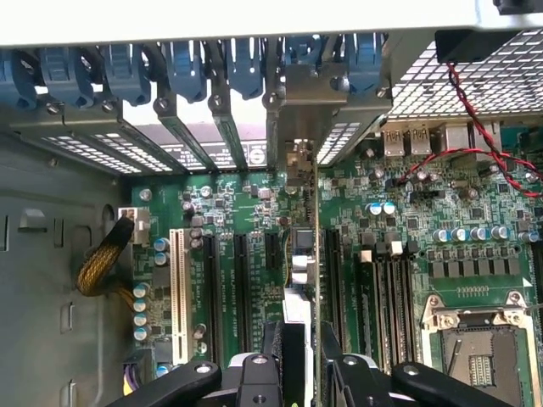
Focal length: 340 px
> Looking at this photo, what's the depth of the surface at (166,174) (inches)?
~9.1 in
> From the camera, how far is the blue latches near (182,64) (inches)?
~4.3 in
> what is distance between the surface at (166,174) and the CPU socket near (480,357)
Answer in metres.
~0.247 m
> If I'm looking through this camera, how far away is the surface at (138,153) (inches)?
~6.8 in
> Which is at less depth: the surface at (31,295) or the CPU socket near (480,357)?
the surface at (31,295)
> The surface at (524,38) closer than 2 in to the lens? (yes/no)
no
